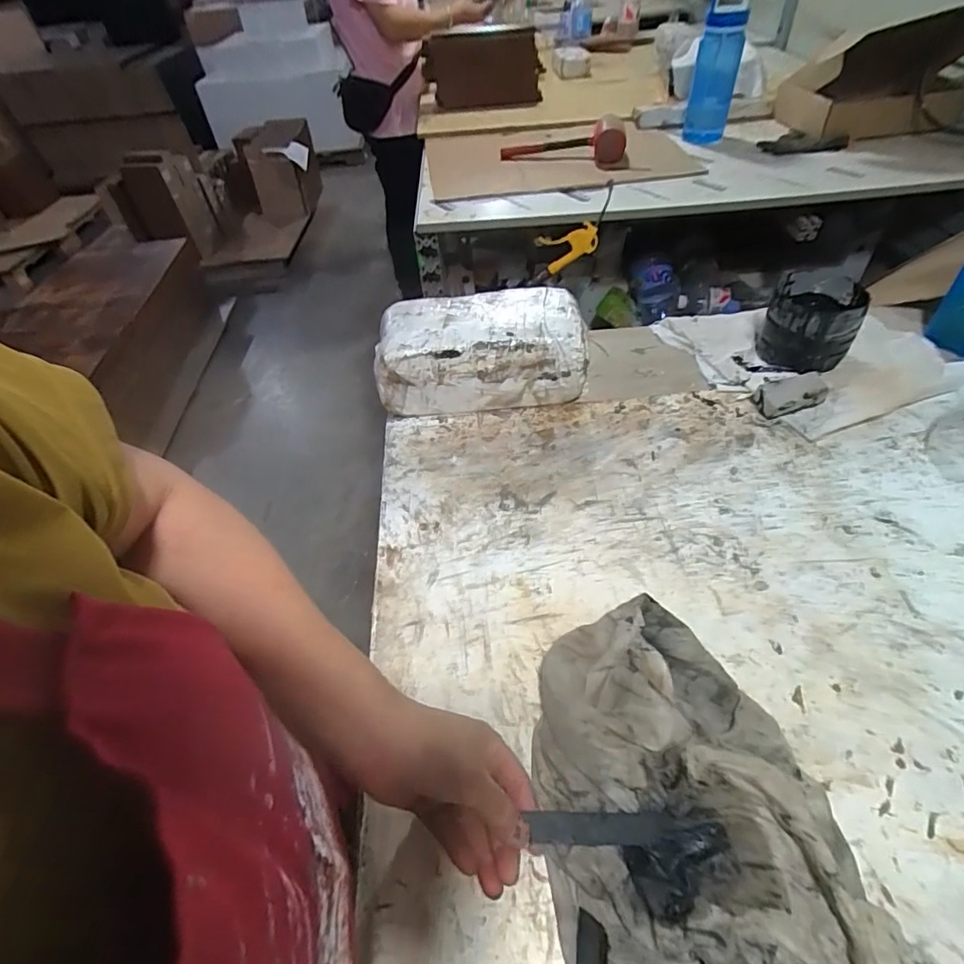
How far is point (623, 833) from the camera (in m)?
0.33
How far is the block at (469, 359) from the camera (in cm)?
63.2
